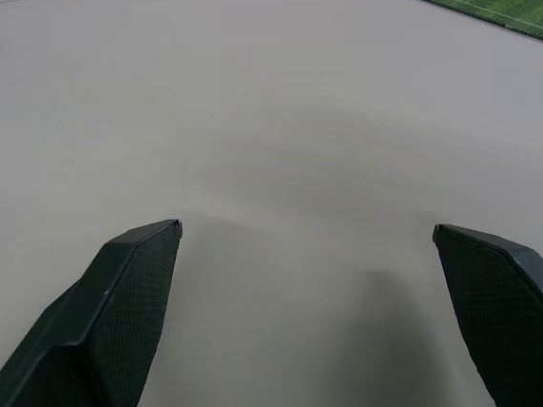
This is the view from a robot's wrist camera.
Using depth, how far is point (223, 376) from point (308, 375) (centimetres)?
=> Straight line: 2.0 centimetres.
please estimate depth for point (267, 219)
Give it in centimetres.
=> Maybe 12.0 centimetres.
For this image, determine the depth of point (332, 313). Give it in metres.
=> I'd estimate 0.098 metres.
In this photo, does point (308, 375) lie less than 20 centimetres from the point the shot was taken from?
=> Yes
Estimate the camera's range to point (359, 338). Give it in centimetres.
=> 9.3 centimetres, roughly.
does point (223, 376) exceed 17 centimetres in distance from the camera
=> No
